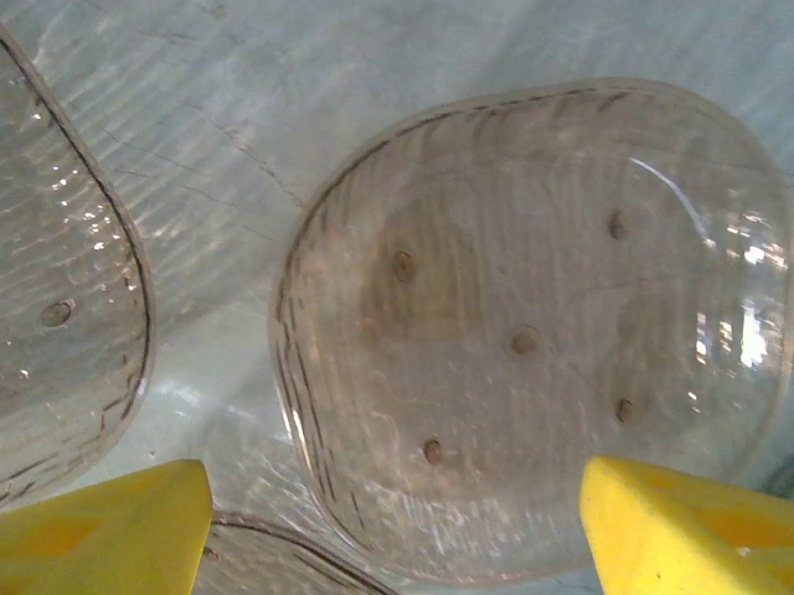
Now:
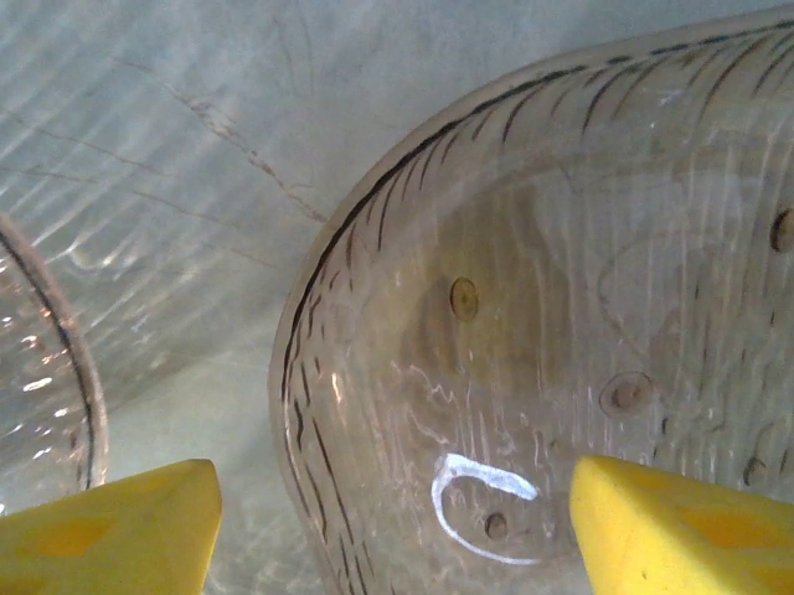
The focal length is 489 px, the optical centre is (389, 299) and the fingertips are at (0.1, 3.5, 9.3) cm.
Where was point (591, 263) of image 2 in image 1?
[490, 245]
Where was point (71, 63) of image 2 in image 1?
[151, 103]
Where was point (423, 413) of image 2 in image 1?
[376, 354]
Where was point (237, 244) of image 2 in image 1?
[248, 223]
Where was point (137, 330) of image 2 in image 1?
[174, 284]
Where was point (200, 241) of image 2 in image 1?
[223, 220]
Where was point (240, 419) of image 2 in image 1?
[241, 356]
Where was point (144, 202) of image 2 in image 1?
[188, 193]
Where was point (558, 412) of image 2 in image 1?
[475, 356]
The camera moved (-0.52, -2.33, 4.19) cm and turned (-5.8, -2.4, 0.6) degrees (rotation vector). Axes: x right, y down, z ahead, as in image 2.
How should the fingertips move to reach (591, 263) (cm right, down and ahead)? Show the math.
In image 1: (490, 245)
Lens distortion: small
With the camera's turn undone = (490, 245) rotated by (5.8, 2.4, -0.6) degrees = (513, 192)
Parallax in x = 513 - 591 = -78 px
Pixels from centre = 513 - 389 = 124 px
Depth = (focal length · move right - pixels from centre · move ahead) / parallax = (489 · (-0.52) - 124 · 4.19) / (-78) = (-254.28 - 519.56) / (-78) = -773.84 / (-78) = 9.9 cm
Right of the camera = (x - centre x) · depth / focal length = (591 - 389) · 9.9 / 489 = 4.1 cm
Down from the camera = (y - centre y) · depth / focal length = (263 - 299) · 9.9 / 489 = -0.7 cm
Offset = (right, down, depth) - fingertips = (4.1, -0.7, 9.9) - (0.1, 3.5, 9.3) = (4.0, -4.2, 0.6) cm
Between the fingers? no
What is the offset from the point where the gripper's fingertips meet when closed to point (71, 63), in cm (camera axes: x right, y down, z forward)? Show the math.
In image 1: (151, 103)
Lens distortion: small
With the camera's turn undone = (151, 103) rotated by (5.8, 2.4, -0.6) degrees = (163, 50)
Parallax in x = 163 - 71 = 92 px
Pixels from centre = 163 - 389 = -226 px
Depth = (focal length · move right - pixels from centre · move ahead) / parallax = (489 · (-0.52) - (-226) · 4.19) / 92 = (-254.28 - (-946.94)) / 92 = 692.66 / 92 = 7.5 cm
Right of the camera = (x - centre x) · depth / focal length = (71 - 389) · 7.5 / 489 = -4.9 cm
Down from the camera = (y - centre y) · depth / focal length = (63 - 299) · 7.5 / 489 = -3.6 cm
Offset = (right, down, depth) - fingertips = (-4.9, -3.6, 7.5) - (0.1, 3.5, 9.3) = (-5.0, -7.1, -1.8) cm
Between the fingers? no
